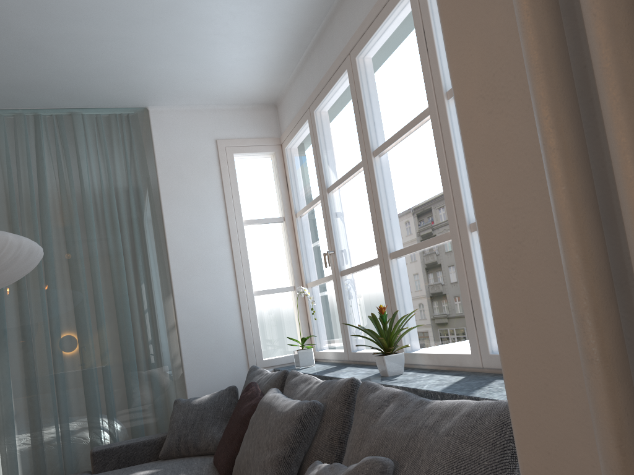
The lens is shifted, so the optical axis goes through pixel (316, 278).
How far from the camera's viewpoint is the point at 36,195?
11.8 feet

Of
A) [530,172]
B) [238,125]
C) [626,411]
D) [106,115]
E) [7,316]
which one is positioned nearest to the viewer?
[626,411]

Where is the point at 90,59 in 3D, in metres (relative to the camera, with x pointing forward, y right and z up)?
(3.16, -1.31, 1.26)

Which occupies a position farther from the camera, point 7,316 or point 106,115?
point 106,115

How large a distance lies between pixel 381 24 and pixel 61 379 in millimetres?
2836

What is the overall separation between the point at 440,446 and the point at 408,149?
2572 centimetres

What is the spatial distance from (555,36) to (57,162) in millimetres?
3845

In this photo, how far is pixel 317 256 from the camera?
35065mm

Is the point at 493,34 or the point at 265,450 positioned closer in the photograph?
the point at 493,34

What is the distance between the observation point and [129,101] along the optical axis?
12.3 ft

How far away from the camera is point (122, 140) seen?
382cm

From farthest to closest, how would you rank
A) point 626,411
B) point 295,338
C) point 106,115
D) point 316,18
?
point 295,338 > point 106,115 > point 316,18 > point 626,411

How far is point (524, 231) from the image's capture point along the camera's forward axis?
467mm

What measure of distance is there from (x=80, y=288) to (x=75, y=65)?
1382 millimetres

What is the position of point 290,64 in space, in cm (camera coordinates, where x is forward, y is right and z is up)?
(358, -17, 141)

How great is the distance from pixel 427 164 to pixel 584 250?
26.3 metres

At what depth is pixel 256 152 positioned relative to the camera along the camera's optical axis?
412cm

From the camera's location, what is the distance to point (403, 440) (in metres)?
1.39

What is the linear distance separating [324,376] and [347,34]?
1821 millimetres

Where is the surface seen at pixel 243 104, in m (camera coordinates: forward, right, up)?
(4.11, -0.55, 1.31)

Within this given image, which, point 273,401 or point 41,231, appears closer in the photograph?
point 273,401

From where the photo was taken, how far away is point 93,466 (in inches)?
126

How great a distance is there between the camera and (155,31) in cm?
297
